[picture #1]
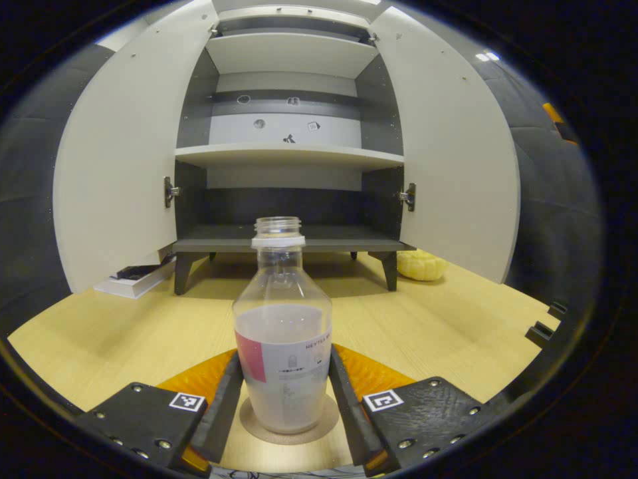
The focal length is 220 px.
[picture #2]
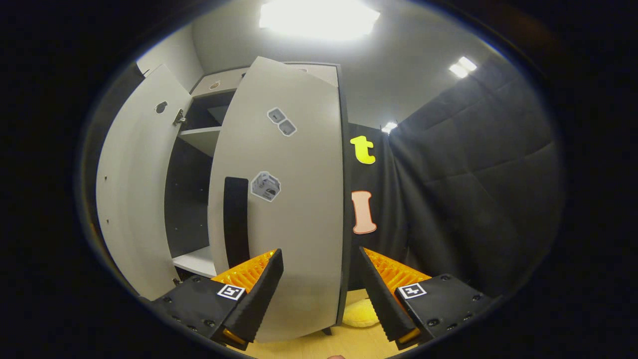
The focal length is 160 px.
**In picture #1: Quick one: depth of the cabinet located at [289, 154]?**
38.7 centimetres

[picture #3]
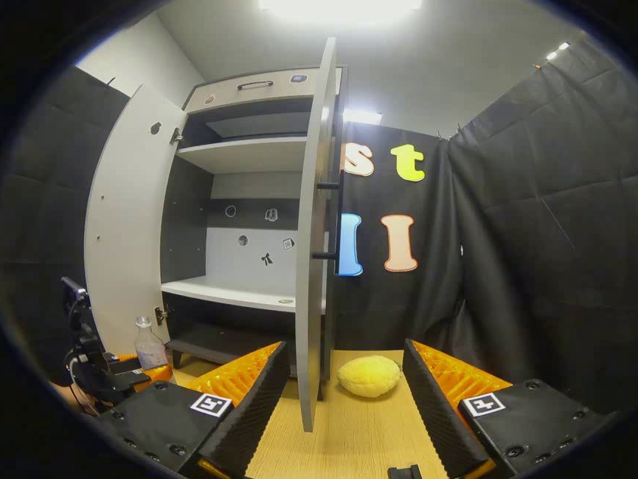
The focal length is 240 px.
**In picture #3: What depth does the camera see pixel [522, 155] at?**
57.1 centimetres

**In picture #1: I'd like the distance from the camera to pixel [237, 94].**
51.7 centimetres

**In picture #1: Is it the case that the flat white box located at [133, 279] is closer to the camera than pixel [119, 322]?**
No

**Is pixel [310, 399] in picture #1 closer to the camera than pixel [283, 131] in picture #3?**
Yes

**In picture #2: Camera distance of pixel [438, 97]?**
63.3 centimetres

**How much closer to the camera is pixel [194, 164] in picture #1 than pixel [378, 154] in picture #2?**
68.3 centimetres

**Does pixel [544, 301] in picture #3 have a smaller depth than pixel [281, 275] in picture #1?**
No

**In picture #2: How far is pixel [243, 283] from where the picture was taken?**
7.7 centimetres

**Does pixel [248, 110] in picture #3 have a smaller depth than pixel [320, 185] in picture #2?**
No

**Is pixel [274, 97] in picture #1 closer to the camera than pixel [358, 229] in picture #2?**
Yes

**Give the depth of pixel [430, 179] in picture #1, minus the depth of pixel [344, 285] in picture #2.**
5.7 centimetres

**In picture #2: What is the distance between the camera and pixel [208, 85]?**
35.6 centimetres

